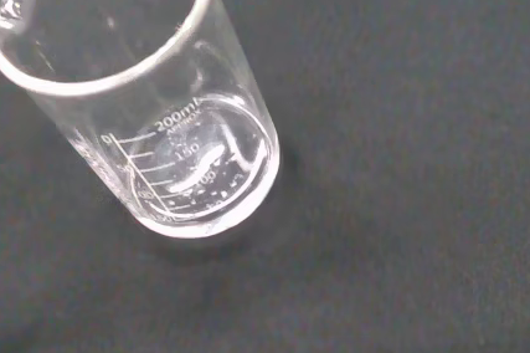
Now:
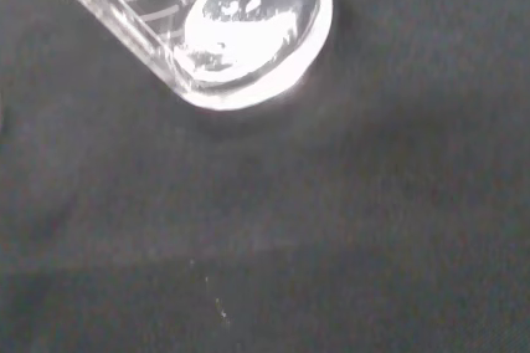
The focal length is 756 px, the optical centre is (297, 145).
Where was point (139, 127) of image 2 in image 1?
[101, 252]
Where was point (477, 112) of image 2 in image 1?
[407, 246]
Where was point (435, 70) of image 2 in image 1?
[369, 208]
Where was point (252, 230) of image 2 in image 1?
[221, 350]
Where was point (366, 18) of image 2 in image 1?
[307, 159]
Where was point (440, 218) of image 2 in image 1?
[385, 337]
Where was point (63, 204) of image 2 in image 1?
[29, 327]
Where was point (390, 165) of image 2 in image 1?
[339, 291]
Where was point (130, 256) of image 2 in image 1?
out of view
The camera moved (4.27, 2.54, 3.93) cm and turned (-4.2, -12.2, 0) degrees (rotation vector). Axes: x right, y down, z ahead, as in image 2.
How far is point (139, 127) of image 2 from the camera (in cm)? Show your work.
Same point in image 1: (101, 252)
Lens distortion: small
With the camera's turn undone = (101, 252) rotated by (4.2, 12.2, 0) degrees = (267, 193)
Disparity in x = 267 - 139 = 128 px
Pixels from centre = 267 - 297 = -30 px
Depth = (focal length × move right - pixels from centre × move ahead) / disparity = (756 × 4.27 - (-30) × 3.93) / 128 = (3228.12 - (-117.9)) / 128 = 3346.02 / 128 = 26.1 cm
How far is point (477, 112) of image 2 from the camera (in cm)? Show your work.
Same point in image 1: (407, 246)
Lens distortion: small
With the camera's turn undone = (407, 246) rotated by (4.2, 12.2, 0) degrees = (578, 194)
Disparity in x = 578 - 477 = 101 px
Pixels from centre = 578 - 297 = 281 px
Depth = (focal length × move right - pixels from centre × move ahead) / disparity = (756 × 4.27 - 281 × 3.93) / 101 = (3228.12 - 1104.33) / 101 = 2123.79 / 101 = 21.0 cm
